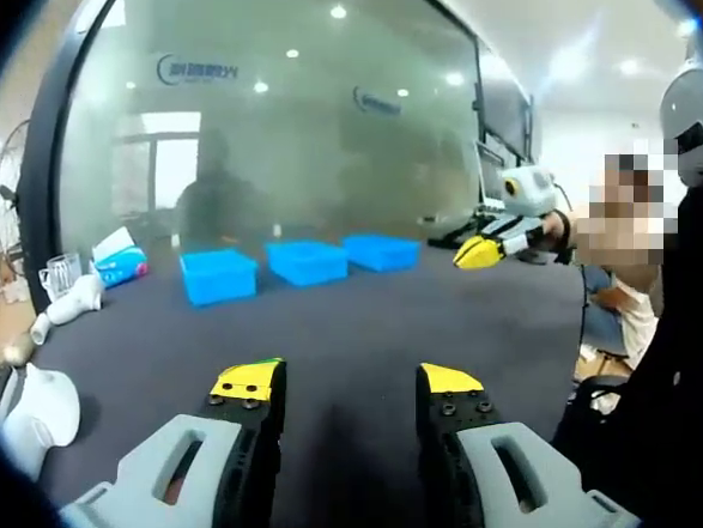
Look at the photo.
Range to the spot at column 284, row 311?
0.339m

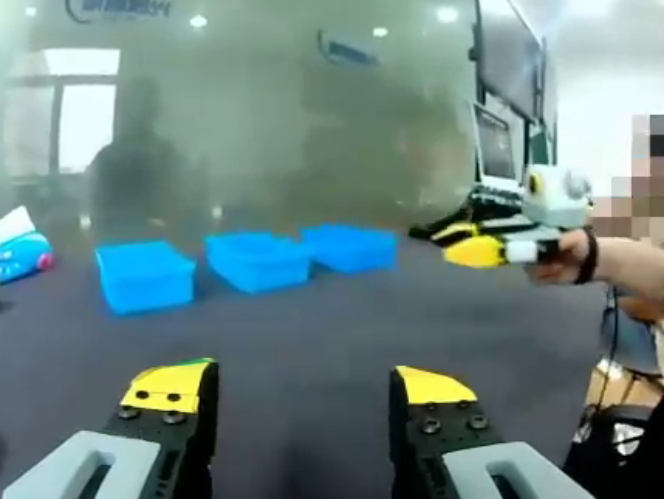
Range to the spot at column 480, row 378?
0.261m

